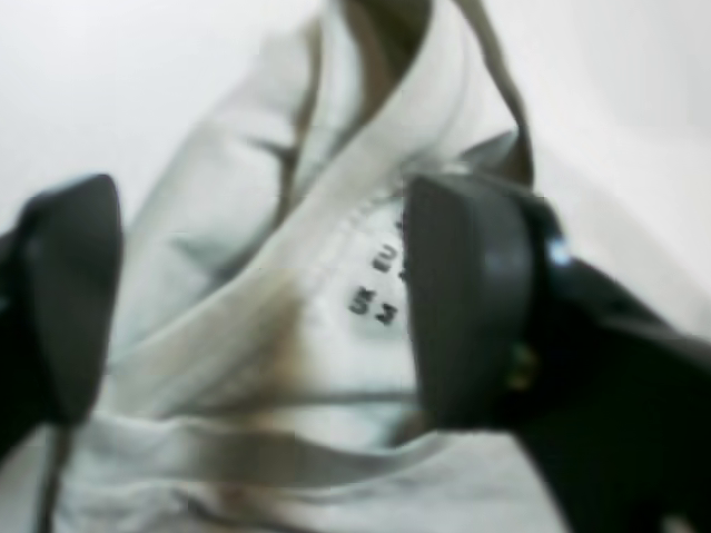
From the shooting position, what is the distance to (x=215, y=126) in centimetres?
18.2

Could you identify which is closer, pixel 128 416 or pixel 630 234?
pixel 128 416

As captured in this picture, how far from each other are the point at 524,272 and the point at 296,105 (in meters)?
0.126

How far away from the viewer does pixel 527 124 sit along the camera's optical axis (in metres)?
0.260

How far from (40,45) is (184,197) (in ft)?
0.190

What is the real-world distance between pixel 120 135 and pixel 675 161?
0.878 ft

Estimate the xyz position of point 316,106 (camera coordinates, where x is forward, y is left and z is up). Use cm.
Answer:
(18.9, 1.3, 5.1)

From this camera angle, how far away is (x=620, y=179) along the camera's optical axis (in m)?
0.295

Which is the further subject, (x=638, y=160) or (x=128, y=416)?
(x=638, y=160)

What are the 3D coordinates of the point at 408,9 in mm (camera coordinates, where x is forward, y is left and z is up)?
(210, -18, 89)

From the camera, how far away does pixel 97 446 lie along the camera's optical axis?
0.168m

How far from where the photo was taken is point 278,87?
18.9cm

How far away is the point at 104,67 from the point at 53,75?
1.4cm

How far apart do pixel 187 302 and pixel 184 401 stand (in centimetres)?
2.9

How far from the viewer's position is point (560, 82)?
26.6 cm

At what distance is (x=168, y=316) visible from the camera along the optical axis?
0.170 metres

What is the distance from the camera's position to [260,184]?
0.181 meters

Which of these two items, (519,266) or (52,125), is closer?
(519,266)

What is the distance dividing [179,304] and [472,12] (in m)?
0.158

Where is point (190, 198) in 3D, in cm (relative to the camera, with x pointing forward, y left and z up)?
(17.8, 5.0, 2.1)

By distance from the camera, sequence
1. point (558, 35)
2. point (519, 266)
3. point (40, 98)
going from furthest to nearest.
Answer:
point (558, 35), point (40, 98), point (519, 266)

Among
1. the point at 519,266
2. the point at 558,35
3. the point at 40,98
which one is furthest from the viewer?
the point at 558,35

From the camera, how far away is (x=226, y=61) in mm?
183
